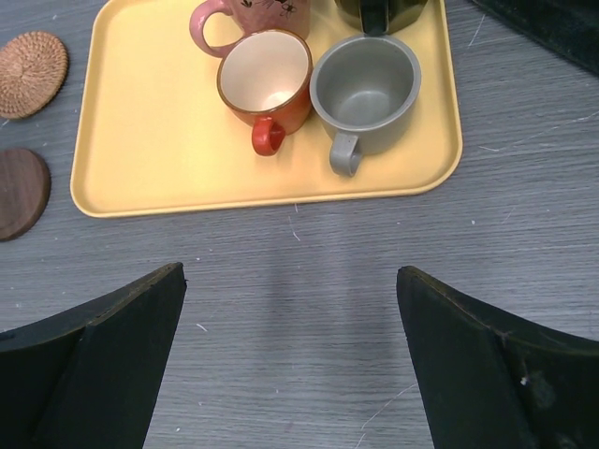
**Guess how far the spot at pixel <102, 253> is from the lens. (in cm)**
29.9cm

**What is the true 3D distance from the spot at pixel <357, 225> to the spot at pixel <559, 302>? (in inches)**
5.1in

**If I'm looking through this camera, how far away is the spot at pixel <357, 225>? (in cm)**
25.7cm

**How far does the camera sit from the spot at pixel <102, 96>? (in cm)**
33.5cm

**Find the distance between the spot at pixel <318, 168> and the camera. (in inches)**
10.7in

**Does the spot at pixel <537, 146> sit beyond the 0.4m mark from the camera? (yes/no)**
no

